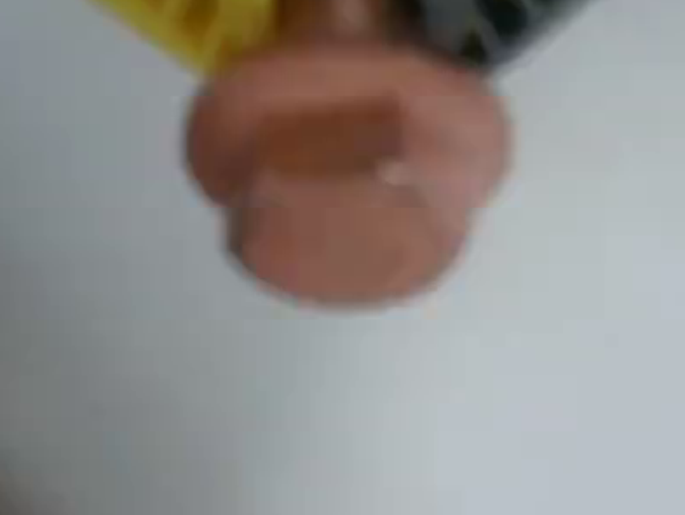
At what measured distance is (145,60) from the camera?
0.491 feet

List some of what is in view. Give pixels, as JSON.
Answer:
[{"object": "copper-coloured flanged bolt", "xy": [342, 185]}]

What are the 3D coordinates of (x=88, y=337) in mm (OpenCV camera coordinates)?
(-51, 16, 160)

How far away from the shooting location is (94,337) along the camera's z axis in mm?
160

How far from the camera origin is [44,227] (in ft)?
0.505

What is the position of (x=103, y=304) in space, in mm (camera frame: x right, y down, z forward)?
(-47, 9, 159)

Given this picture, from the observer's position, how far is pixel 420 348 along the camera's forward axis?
0.564ft

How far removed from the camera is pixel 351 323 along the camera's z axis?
0.552ft

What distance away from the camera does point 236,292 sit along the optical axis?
163 millimetres

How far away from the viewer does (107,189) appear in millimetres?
154

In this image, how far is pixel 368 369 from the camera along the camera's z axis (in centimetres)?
17.1
